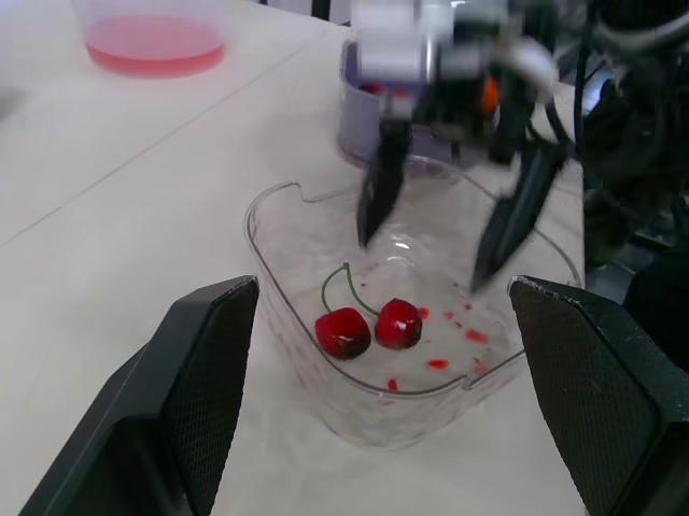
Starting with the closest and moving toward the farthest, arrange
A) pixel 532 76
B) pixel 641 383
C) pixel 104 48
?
pixel 641 383
pixel 532 76
pixel 104 48

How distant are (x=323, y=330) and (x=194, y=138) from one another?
25.9 cm

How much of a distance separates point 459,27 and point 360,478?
198mm

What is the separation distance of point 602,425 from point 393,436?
16.3 centimetres

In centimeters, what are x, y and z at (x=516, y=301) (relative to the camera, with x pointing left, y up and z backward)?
(-4.0, -1.0, -10.1)

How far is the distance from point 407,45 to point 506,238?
0.091 meters

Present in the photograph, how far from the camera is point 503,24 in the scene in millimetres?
159

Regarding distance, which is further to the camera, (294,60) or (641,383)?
(294,60)

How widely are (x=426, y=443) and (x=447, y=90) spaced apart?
0.169 m

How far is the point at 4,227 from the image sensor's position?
0.961ft

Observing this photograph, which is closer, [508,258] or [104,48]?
[508,258]

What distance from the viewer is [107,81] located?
471 millimetres

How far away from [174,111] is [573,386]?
45.9 cm

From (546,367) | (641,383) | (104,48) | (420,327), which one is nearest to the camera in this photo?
(641,383)

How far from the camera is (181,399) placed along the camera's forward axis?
61 millimetres

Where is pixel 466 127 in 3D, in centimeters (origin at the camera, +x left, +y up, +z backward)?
(-5.4, 6.0, -19.2)

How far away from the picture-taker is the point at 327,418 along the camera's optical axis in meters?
0.215

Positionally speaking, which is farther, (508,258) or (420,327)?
(420,327)

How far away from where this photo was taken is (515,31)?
164 millimetres

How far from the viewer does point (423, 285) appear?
0.294 metres

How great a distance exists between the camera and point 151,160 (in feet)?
1.211

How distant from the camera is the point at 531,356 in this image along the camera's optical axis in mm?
92

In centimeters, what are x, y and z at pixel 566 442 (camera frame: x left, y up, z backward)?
(-3.9, -3.3, -7.6)
